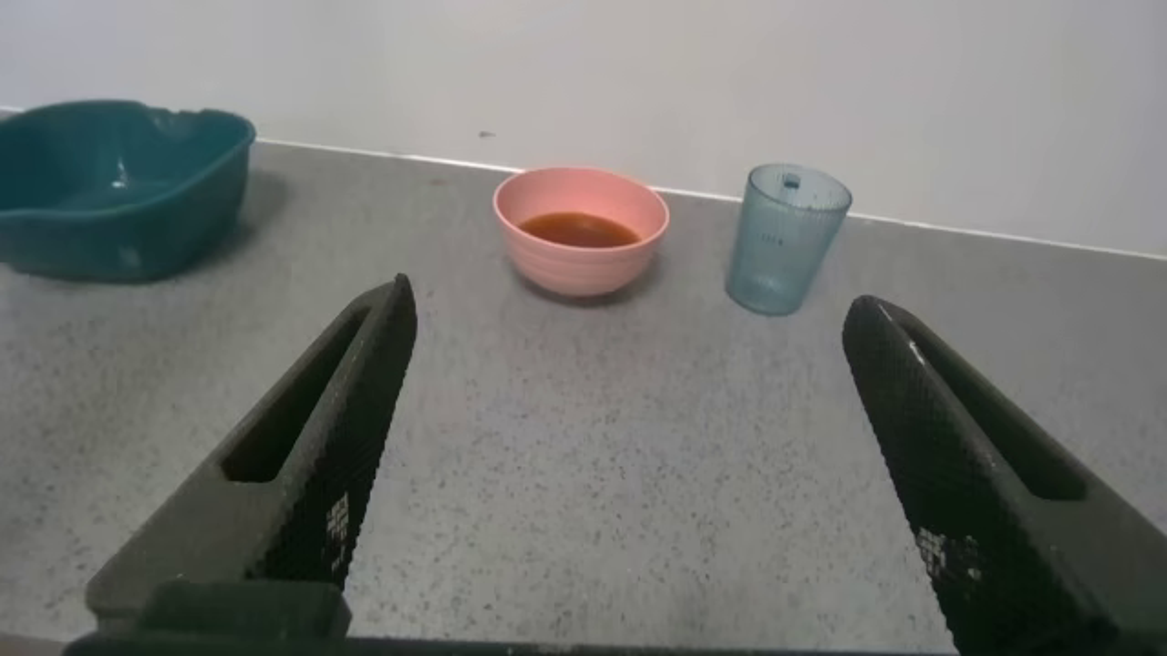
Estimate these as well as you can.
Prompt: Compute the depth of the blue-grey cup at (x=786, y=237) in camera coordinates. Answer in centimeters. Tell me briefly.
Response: The range from the camera to the blue-grey cup at (x=786, y=237) is 46.9 centimeters.

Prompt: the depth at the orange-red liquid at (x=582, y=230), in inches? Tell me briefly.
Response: The camera is separated from the orange-red liquid at (x=582, y=230) by 22.0 inches.

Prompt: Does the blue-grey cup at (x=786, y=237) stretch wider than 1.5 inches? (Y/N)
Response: Y

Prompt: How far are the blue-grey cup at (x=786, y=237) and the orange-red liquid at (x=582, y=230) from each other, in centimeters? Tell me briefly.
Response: The distance from the blue-grey cup at (x=786, y=237) to the orange-red liquid at (x=582, y=230) is 18.6 centimeters.

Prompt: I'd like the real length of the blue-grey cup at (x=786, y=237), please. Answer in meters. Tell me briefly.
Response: The physical length of the blue-grey cup at (x=786, y=237) comes to roughly 0.130 meters.

